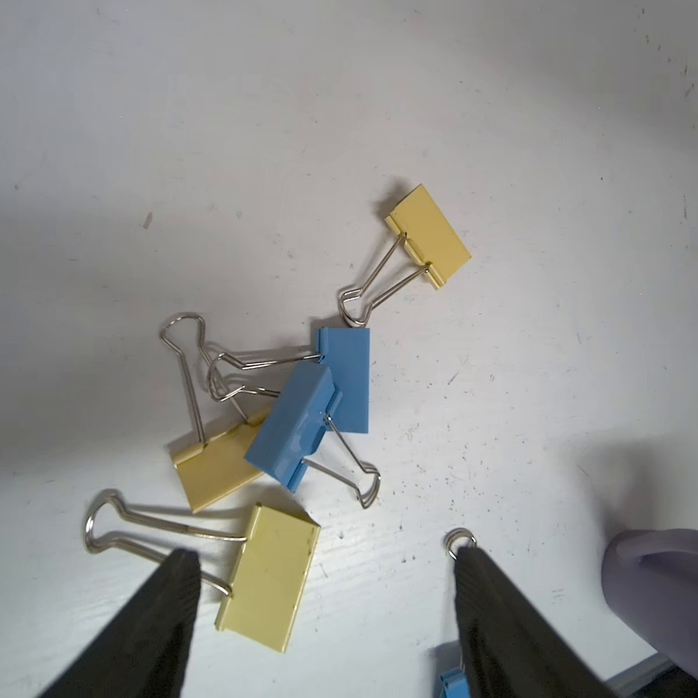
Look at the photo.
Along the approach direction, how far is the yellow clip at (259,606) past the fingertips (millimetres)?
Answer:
42 millimetres
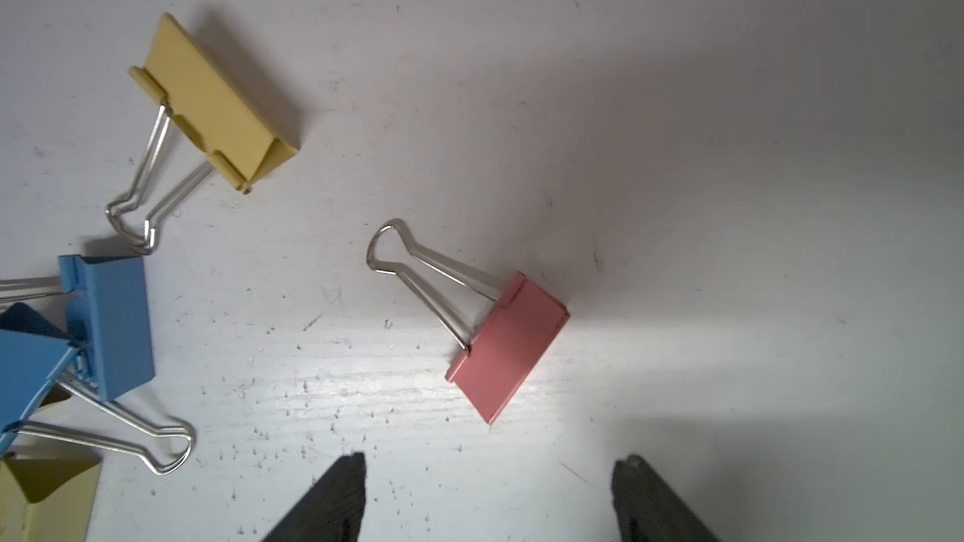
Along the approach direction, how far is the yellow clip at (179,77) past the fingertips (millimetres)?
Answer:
77 millimetres
